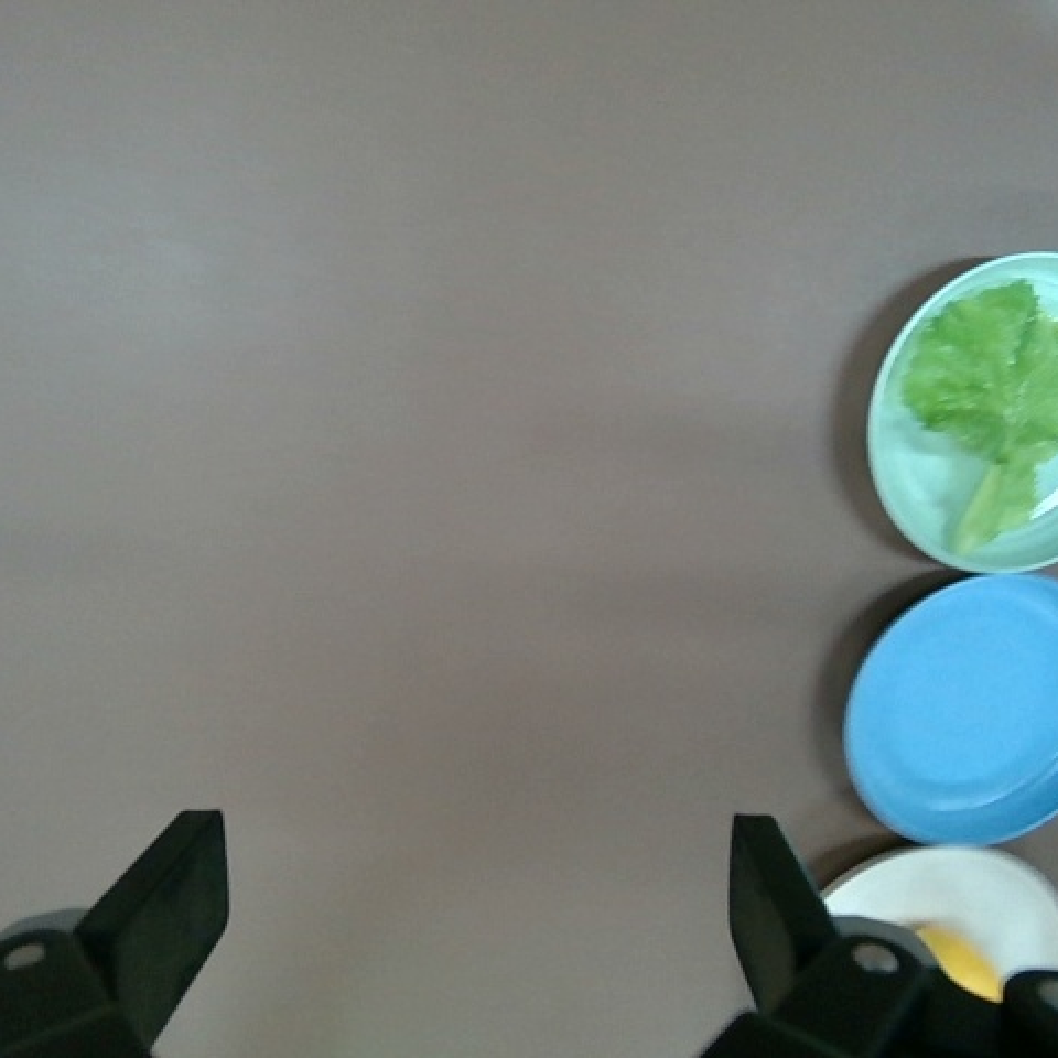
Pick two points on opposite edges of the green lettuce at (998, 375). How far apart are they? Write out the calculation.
Physical size ≈ 13.6 cm
Edge pixels: (972, 296), (1037, 493)
Size in pixels = √((1037 − 972)² + (493 − 296)²) = 207 px
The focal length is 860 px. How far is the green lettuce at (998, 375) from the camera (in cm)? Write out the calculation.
Distance = focal length × physical size / size in pixels = 860 × 13.6 / 207 = 56.5 cm
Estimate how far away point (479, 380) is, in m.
0.517
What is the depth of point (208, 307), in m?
0.495
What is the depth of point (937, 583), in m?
0.575
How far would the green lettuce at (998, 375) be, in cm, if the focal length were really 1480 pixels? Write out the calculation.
Distance = focal length × physical size / size in pixels = 1480 × 13.6 / 207 = 97.2 cm
